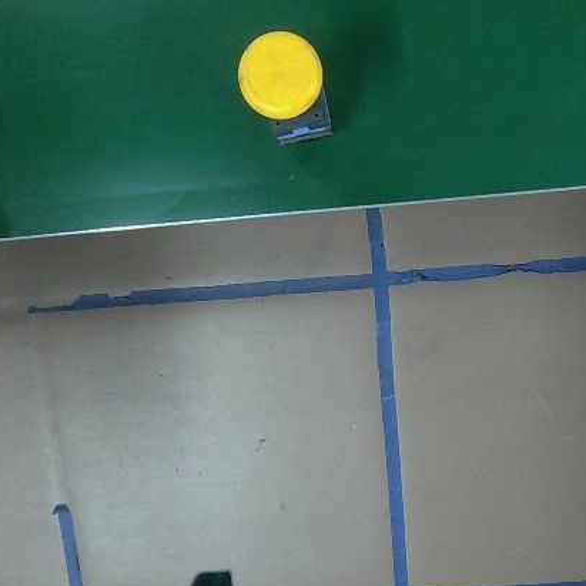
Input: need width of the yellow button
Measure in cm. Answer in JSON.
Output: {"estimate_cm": 4.1}
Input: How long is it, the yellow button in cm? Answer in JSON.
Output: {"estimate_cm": 5.8}
